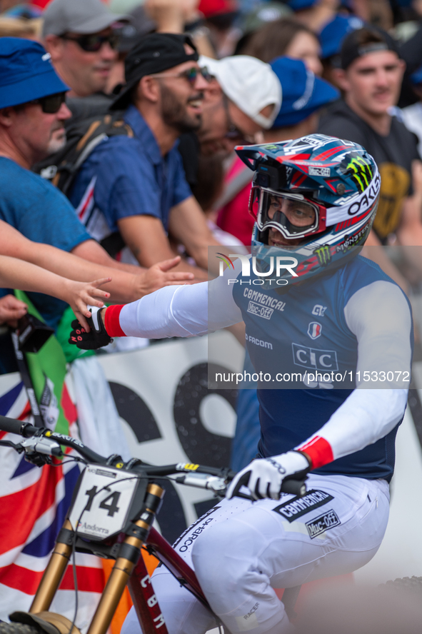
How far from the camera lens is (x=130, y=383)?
328 inches

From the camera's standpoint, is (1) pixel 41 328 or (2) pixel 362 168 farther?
(1) pixel 41 328

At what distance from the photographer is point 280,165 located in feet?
16.4

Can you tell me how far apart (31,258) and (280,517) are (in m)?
2.03

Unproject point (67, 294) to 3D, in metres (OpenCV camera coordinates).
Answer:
(-0.59, -0.09, 5.74)

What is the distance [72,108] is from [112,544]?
204 inches

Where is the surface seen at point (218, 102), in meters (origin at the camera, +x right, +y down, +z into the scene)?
(0.05, -1.54, 10.04)

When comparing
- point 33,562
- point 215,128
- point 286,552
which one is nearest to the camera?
point 286,552

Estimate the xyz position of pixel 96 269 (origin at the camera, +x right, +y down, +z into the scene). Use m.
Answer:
(-0.51, -0.21, 6.30)

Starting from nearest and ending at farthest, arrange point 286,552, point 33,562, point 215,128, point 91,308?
point 286,552, point 91,308, point 33,562, point 215,128

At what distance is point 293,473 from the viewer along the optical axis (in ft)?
12.7

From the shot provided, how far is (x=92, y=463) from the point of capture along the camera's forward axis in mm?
4668

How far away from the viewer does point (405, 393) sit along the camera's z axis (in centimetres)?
457

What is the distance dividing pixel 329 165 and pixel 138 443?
3.55 metres

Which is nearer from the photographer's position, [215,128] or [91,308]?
[91,308]

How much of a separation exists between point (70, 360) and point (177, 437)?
4.45 feet

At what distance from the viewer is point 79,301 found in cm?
559

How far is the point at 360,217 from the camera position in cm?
523

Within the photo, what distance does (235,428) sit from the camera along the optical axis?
27.1 feet

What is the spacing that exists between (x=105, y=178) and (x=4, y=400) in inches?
68.8

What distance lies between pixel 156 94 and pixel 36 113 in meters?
1.80

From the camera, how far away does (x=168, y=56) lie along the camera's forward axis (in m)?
8.66

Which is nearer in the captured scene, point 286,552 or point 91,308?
point 286,552
